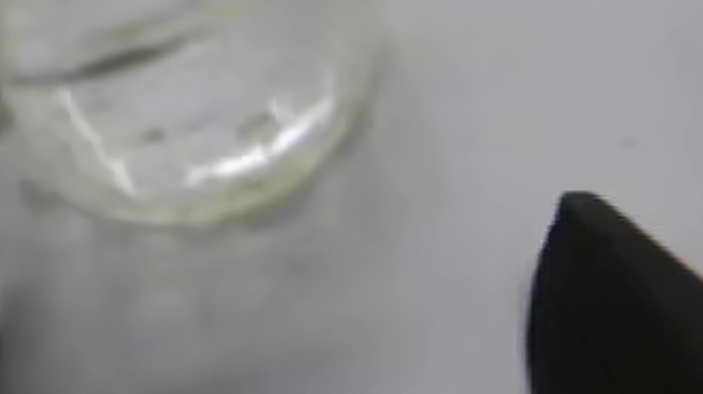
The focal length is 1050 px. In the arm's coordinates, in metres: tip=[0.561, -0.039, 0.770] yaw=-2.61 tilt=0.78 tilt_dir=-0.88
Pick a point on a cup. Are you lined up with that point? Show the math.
Cup: at (172, 18)
Where the gripper would land if lowered straight down: (274, 306)
Offset right in the image ≈ -0.013 m
Offset up in the image ≈ 0.037 m
Image right, in the arm's axes = (cos(yaw), sin(yaw)) = (cos(-2.61), sin(-2.61)) = (-0.862, -0.507)
Image up, in the arm's axes = (-sin(yaw), cos(yaw)) = (0.507, -0.862)
Move = offset right × image right + offset up × image up = -0.013 × (-0.862, -0.507) + 0.037 × (0.507, -0.862) = (0.030, -0.025) m
Target = tip + move = (0.561, -0.039) + (0.030, -0.025) = (0.591, -0.064) m
Distance to move = √(0.030² + (-0.025)²) = 0.039 m
Lined up (within 0.02 m)? 0.039 ≥ 0.02, so no
